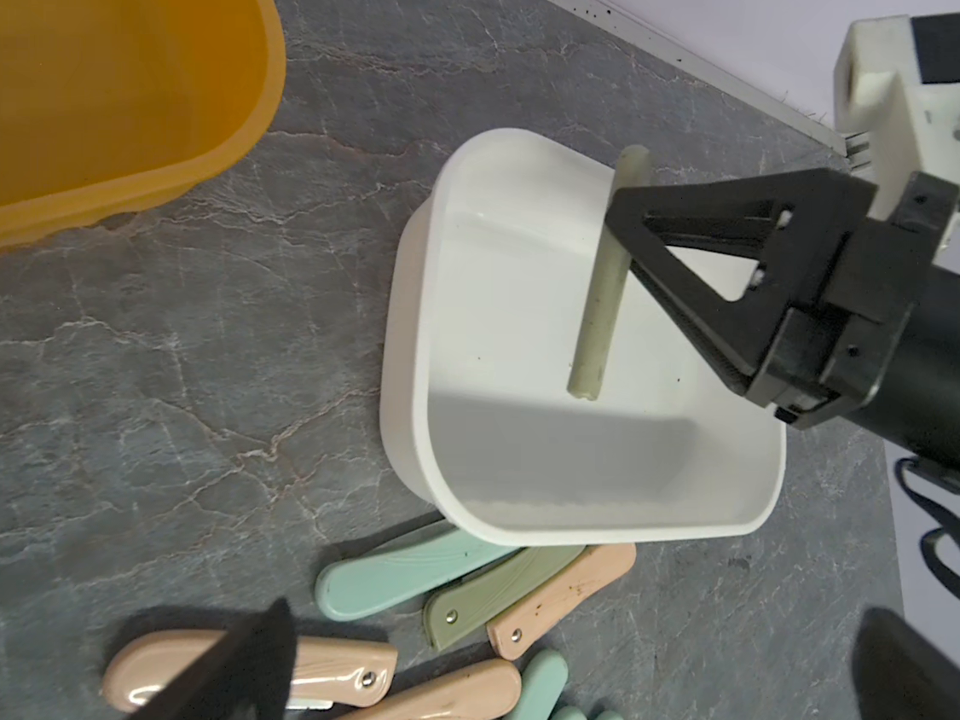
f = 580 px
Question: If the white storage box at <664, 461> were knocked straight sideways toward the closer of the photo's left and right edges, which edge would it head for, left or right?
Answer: Right.

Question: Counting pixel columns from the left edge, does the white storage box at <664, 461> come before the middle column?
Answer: No.

